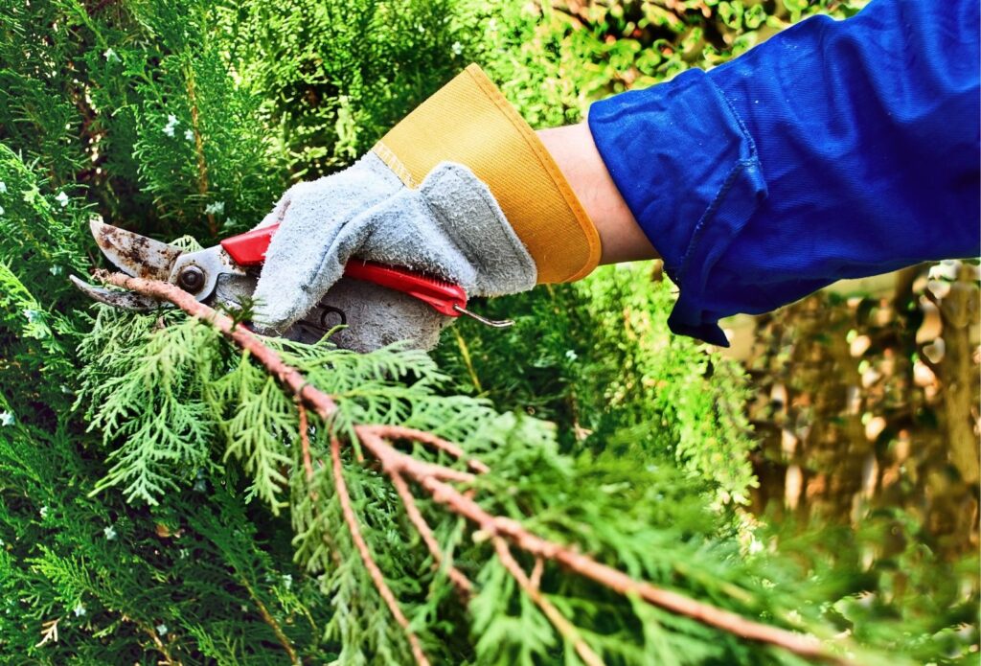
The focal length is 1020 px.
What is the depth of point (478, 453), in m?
0.35
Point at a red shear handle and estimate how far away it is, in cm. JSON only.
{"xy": [359, 269], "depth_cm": 46.5}
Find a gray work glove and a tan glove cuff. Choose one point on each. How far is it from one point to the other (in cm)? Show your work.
Gray work glove: at (426, 220), depth ~ 45.9 cm
Tan glove cuff: at (500, 167), depth ~ 46.9 cm
Gap across the image ~ 4.2 cm
Depth gap = 46.9 - 45.9 = 1.0 cm
Distance = sqrt(gap across the image**2 + depth gap**2) = sqrt(4.2**2 + 1.0**2) = 4.3 cm
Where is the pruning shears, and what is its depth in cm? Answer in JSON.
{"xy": [242, 276], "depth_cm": 47.7}
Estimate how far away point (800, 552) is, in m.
0.32
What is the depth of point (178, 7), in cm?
49.5
